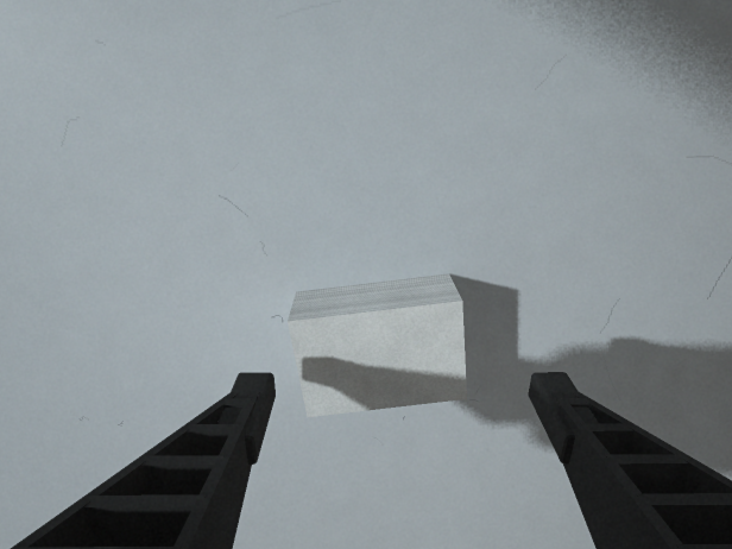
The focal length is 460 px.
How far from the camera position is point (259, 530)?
8.06 inches

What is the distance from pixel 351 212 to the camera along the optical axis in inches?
5.94

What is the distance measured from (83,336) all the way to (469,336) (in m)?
0.139

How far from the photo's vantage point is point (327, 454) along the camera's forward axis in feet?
0.621

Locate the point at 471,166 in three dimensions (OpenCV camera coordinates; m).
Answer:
(0.034, -0.034, 0.146)

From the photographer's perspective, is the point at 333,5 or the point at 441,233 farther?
the point at 441,233

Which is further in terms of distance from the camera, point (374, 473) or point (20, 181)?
point (374, 473)

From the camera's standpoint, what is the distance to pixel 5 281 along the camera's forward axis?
15.8cm

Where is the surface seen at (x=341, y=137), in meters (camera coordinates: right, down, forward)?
(-0.007, -0.042, 0.142)

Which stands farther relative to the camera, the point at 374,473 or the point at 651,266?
the point at 374,473

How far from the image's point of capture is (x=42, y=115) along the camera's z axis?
0.138 meters

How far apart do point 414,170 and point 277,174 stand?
43 mm

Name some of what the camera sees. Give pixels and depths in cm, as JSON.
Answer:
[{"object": "block", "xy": [379, 345], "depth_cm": 14.5}]

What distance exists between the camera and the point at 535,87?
0.450 ft

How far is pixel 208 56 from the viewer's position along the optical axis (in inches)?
5.22

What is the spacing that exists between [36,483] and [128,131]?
15.3 centimetres

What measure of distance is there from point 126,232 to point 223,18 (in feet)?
0.241

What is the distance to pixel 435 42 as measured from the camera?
0.132 metres
